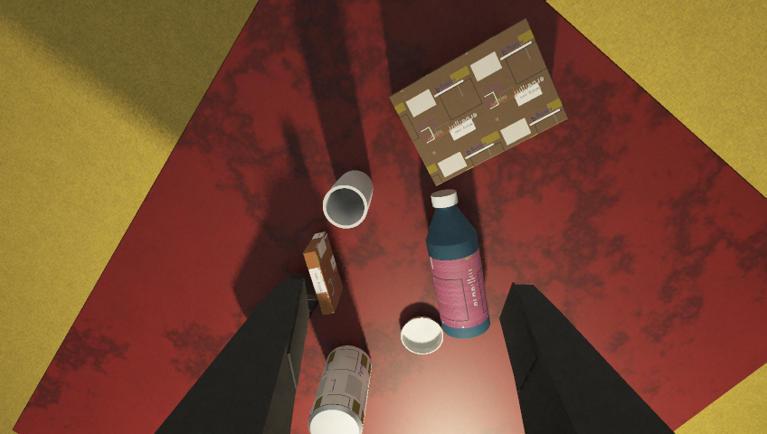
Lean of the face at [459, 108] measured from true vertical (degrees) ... 90
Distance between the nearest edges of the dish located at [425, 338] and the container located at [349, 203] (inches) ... 6.8
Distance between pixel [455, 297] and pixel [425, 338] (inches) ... 4.7
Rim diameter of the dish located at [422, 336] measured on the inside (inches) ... 2.2
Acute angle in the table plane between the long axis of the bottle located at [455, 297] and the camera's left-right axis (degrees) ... 78
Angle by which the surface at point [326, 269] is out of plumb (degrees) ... 1
